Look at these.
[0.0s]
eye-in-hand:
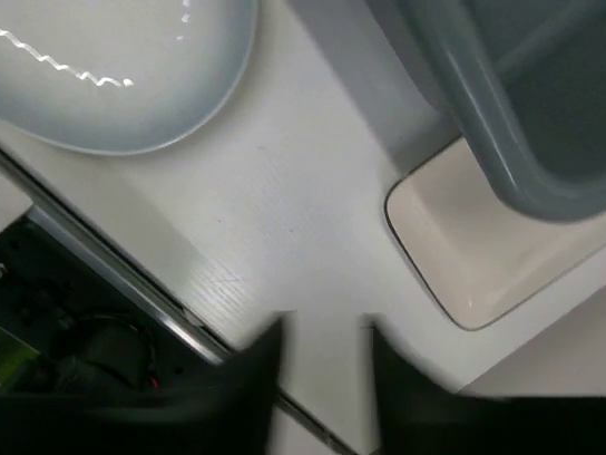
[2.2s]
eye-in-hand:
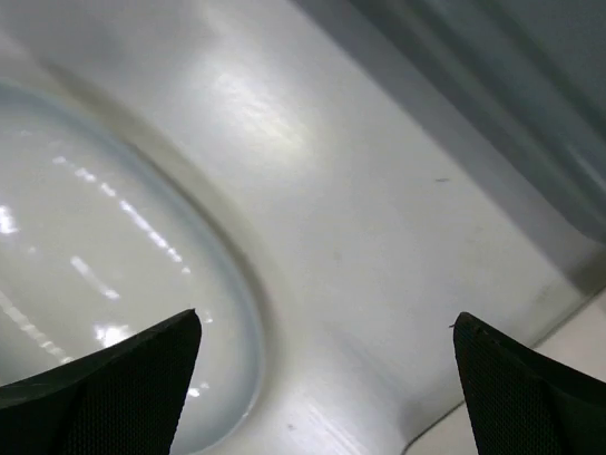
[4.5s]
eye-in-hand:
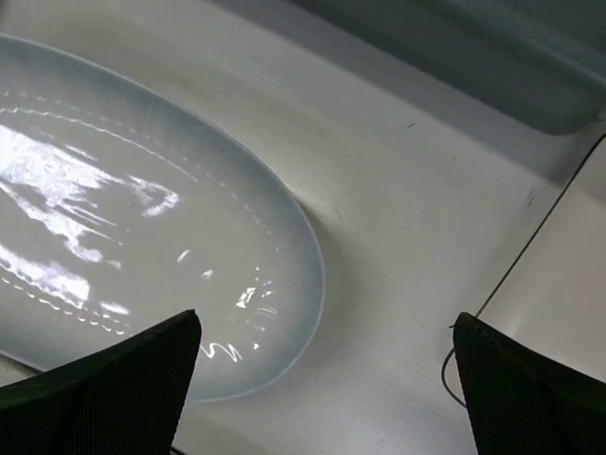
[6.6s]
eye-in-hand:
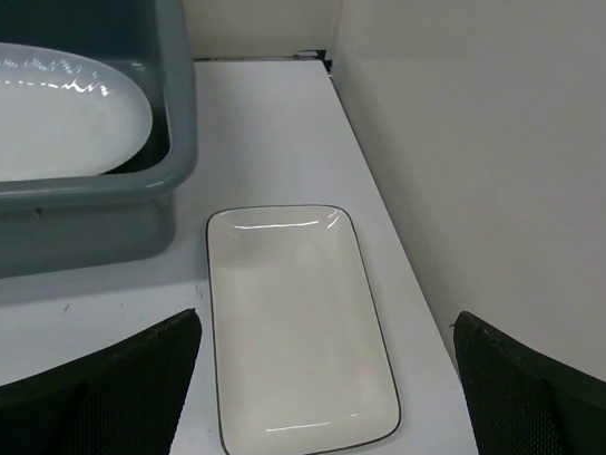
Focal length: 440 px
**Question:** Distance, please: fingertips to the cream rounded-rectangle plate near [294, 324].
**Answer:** 28.9 cm.

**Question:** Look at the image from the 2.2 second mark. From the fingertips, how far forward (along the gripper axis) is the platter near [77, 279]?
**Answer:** 12.5 cm.

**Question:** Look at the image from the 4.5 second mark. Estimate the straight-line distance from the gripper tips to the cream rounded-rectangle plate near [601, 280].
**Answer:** 29.9 cm.

